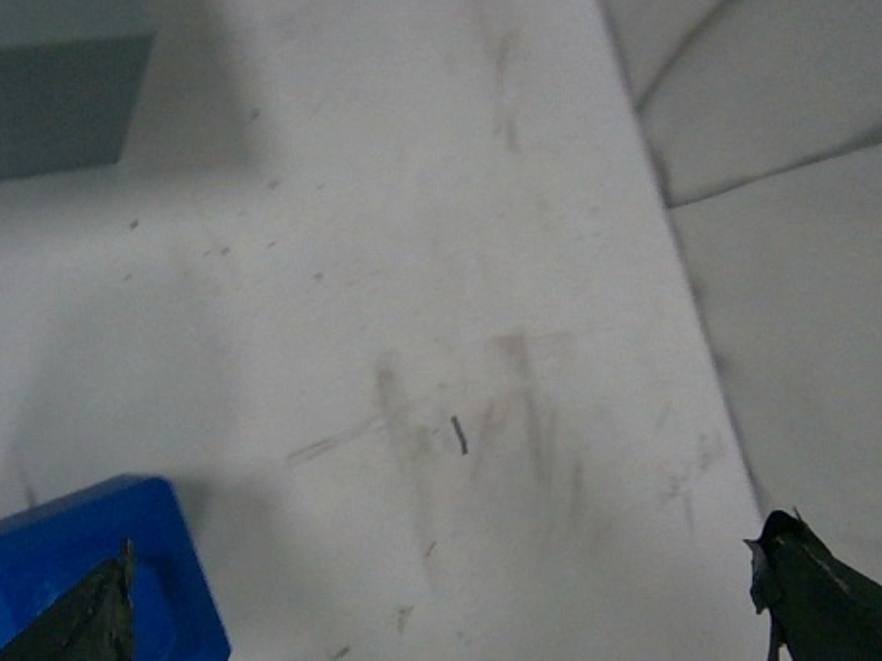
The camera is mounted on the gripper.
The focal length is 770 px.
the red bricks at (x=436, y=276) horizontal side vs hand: No red bricks visible
